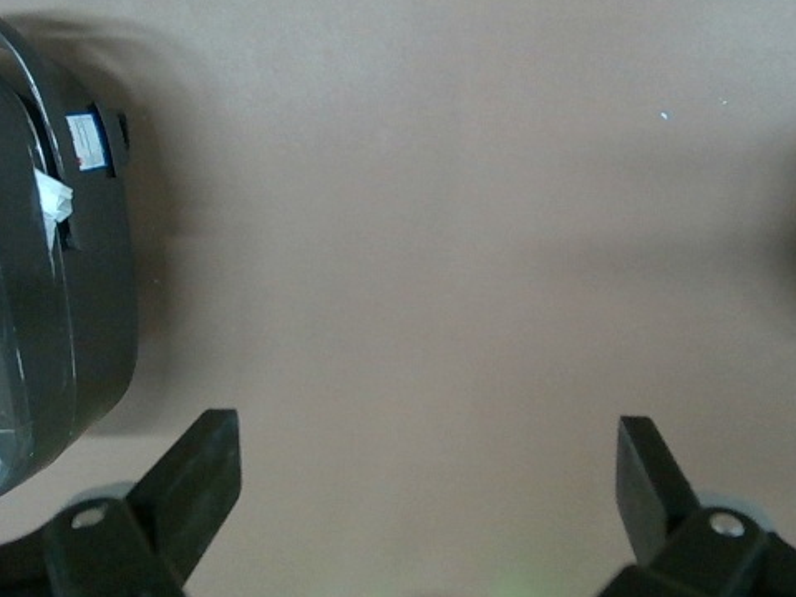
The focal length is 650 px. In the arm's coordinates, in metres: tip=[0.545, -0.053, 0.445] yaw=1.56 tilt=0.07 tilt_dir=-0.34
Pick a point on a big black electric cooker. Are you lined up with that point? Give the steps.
Big black electric cooker: at (17, 284)
Spot straight below the gripper: (469, 202)
Gap right in the picture ≈ -0.311 m
Gap up in the picture ≈ -0.026 m
Picture right, in the arm's axes = (cos(yaw), sin(yaw)) = (cos(1.56), sin(1.56)) = (0.011, 1.000)
Picture up, in the arm's axes = (-sin(yaw), cos(yaw)) = (-1.000, 0.011)
Move = gap right × picture right + gap up × picture up = -0.311 × (0.011, 1.000) + (-0.026) × (-1.000, 0.011) = (0.023, -0.311) m
New position = tip + move = (0.545, -0.053) + (0.023, -0.311) = (0.568, -0.364) m
Distance to move = √(0.023² + (-0.311)²) = 0.312 m
Lined up (within 0.02 m)? 0.312 ≥ 0.02, so no
